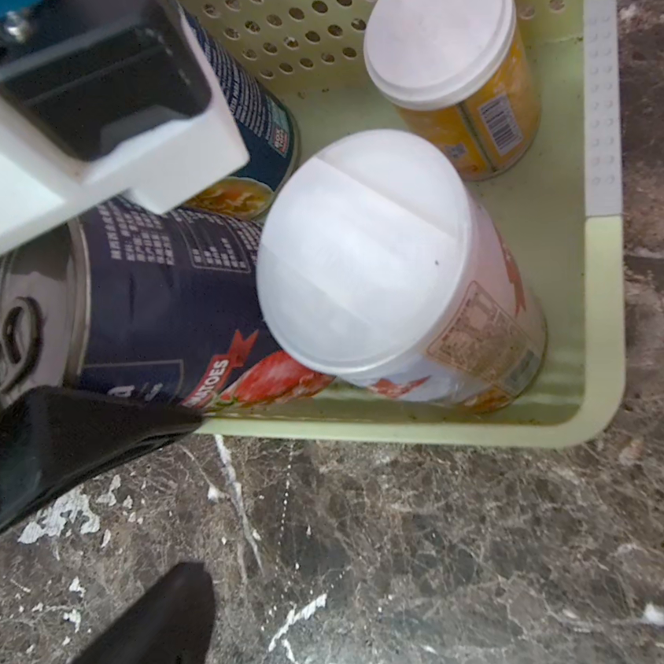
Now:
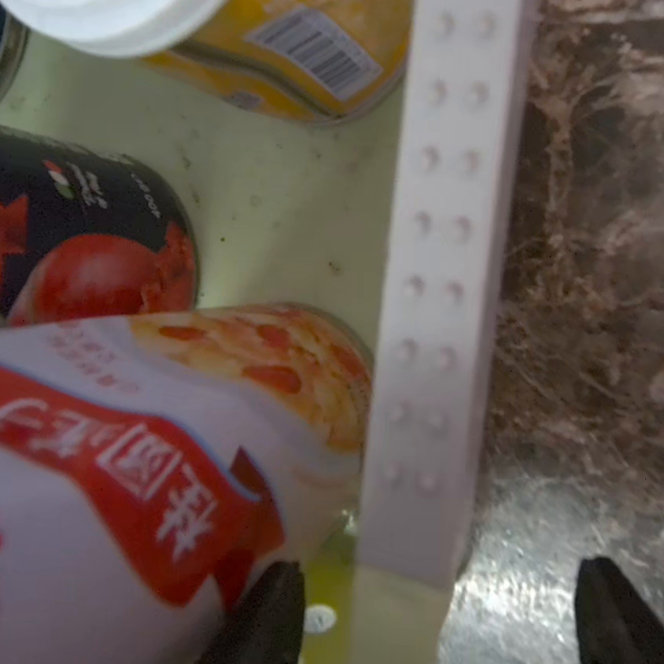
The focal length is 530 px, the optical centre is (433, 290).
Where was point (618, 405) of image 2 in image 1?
[600, 463]
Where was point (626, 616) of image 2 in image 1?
on the gripper
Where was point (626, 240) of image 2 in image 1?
hidden
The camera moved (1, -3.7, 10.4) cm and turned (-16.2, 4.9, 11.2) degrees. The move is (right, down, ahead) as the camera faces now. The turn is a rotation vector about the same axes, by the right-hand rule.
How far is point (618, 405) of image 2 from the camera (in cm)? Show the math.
Match in image 1: (600, 463)
Lens distortion: small, but non-square pixels can throw off triangulation
Depth by eye ≈ 13.1 cm
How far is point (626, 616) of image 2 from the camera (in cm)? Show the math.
Match in image 1: it moves with the camera, so can't triangulate
Depth by eye ≈ 7.7 cm
